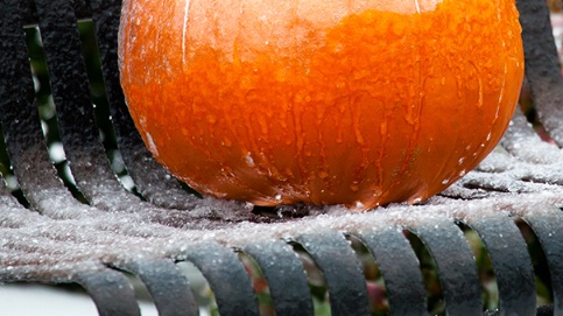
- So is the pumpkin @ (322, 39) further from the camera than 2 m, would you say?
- Nope
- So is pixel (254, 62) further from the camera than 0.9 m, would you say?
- Yep
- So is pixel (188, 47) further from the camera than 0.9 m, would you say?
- Yep
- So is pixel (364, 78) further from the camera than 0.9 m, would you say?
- Yep
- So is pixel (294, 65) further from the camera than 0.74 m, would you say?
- Yep
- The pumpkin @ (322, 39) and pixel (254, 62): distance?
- 5.1 cm or so.
